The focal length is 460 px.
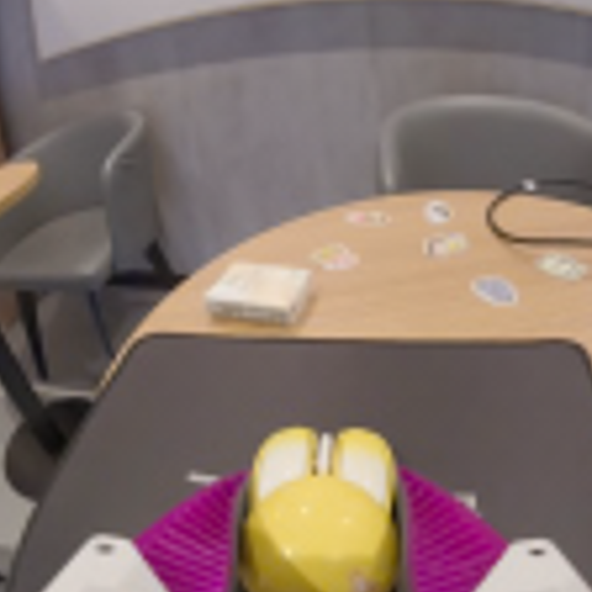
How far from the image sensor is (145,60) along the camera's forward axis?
53.11 inches

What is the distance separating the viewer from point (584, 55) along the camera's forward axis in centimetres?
98.5

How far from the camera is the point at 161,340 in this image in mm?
315

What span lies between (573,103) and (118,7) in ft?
4.72

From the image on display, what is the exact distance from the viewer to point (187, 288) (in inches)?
15.07

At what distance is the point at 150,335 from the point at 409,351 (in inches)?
7.10

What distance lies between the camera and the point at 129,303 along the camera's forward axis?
78.74 inches

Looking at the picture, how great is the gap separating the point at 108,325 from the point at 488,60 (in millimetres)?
1732

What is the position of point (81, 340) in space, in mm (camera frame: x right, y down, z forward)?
(-898, 181, 1788)

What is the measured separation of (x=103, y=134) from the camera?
152.3cm

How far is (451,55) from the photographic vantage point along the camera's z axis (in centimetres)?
111.9

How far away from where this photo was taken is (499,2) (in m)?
0.98

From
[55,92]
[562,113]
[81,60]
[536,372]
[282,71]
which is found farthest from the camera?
[55,92]

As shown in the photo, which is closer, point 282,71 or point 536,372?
point 536,372

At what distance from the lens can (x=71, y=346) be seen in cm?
177.1

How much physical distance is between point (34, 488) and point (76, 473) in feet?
4.34

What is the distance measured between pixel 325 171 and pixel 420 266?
3.787ft

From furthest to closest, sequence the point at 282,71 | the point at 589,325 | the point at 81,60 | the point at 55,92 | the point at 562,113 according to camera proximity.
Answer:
1. the point at 55,92
2. the point at 81,60
3. the point at 282,71
4. the point at 562,113
5. the point at 589,325

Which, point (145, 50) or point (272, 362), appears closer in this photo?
point (272, 362)

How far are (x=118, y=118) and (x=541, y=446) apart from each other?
1.63m

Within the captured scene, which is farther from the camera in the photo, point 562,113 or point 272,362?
point 562,113

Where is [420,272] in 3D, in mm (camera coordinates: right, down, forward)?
(98, -19, 356)

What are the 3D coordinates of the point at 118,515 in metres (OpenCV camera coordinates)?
(-0.090, 0.108, 0.200)
